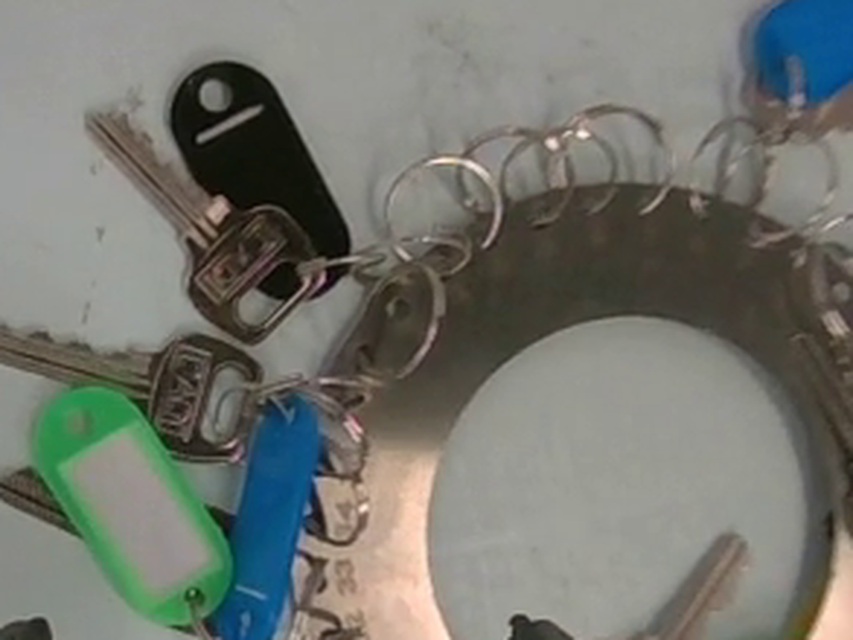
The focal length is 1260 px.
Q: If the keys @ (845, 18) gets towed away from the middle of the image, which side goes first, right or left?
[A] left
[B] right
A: [B]
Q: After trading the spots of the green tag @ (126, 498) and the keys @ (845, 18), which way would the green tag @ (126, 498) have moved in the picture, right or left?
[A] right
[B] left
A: [A]
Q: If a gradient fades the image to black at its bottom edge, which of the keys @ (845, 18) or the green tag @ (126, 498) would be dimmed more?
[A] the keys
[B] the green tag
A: [B]
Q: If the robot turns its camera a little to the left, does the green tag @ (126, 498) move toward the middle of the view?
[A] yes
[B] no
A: [A]
